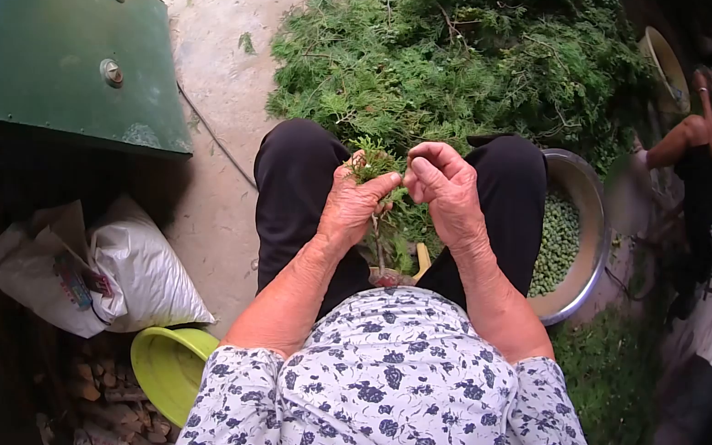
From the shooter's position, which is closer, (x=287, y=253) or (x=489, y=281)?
(x=489, y=281)

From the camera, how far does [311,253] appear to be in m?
0.311

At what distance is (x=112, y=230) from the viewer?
0.537 metres

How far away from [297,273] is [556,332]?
0.935 metres

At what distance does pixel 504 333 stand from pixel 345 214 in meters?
0.242

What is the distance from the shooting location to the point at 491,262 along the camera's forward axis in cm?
29.2

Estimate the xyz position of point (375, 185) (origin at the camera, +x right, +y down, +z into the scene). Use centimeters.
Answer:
(2.3, -4.2, 32.3)

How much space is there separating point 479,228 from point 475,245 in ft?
0.062

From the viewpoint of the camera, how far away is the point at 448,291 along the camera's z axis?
0.384m

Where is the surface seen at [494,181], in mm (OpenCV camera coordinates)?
(176, -49, 324)

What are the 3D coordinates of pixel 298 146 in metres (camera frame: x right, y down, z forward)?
(-0.065, -0.087, 0.310)

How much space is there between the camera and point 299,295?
308mm

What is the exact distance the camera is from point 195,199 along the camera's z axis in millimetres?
802

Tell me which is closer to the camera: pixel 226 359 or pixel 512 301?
pixel 226 359

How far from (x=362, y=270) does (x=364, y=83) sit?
0.428 m

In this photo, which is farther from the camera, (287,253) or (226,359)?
(287,253)

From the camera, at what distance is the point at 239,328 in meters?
0.296

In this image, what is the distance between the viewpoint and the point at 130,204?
0.699 m

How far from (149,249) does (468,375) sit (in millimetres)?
807

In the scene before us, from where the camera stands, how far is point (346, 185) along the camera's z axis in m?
0.316

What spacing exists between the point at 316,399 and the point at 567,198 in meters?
0.873
